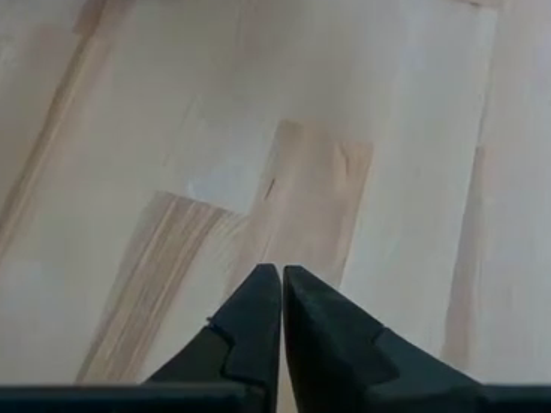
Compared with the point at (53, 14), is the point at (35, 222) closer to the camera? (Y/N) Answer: Y
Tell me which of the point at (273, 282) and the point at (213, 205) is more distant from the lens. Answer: the point at (213, 205)
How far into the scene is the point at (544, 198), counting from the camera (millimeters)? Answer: around 218 mm
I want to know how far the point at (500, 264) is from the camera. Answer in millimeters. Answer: around 207 mm
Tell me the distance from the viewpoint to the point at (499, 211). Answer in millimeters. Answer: around 214 mm
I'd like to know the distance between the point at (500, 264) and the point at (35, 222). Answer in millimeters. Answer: around 194 mm
